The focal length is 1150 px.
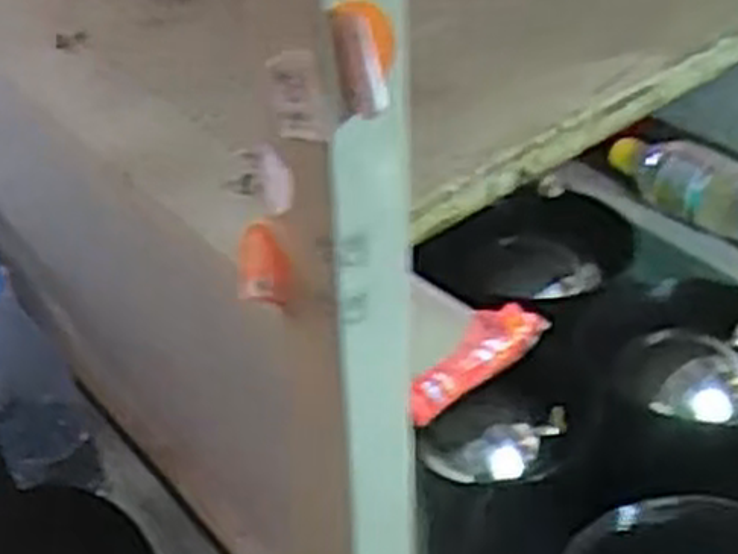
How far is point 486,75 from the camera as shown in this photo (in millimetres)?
628

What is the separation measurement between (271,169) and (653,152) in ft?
2.61

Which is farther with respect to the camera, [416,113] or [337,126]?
[416,113]

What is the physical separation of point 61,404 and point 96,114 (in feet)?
0.78

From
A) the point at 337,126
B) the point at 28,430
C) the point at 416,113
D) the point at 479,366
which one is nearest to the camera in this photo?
the point at 337,126

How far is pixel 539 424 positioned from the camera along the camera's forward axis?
66.0cm

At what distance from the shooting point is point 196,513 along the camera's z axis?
746 millimetres

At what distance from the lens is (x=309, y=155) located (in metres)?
0.35

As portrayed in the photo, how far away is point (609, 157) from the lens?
111.9cm

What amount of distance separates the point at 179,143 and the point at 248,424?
6.60 inches

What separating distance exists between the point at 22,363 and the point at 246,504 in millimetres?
188

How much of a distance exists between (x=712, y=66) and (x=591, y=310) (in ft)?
0.54

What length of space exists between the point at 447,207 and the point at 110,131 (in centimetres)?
19.5

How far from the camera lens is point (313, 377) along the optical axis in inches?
22.87

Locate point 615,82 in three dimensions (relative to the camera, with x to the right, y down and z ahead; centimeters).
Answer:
(12.0, -9.5, 59.7)

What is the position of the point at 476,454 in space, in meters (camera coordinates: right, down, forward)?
(0.058, 0.099, 0.646)

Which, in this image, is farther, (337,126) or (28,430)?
(28,430)

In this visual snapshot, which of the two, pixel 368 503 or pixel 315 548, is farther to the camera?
pixel 315 548

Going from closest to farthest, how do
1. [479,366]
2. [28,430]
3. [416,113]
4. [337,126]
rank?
[337,126] → [479,366] → [416,113] → [28,430]

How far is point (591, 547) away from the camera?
1.916 ft

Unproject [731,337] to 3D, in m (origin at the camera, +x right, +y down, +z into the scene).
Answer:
(0.212, 0.037, 0.712)

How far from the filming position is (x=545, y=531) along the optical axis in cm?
68.4

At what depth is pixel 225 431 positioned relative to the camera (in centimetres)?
68.1
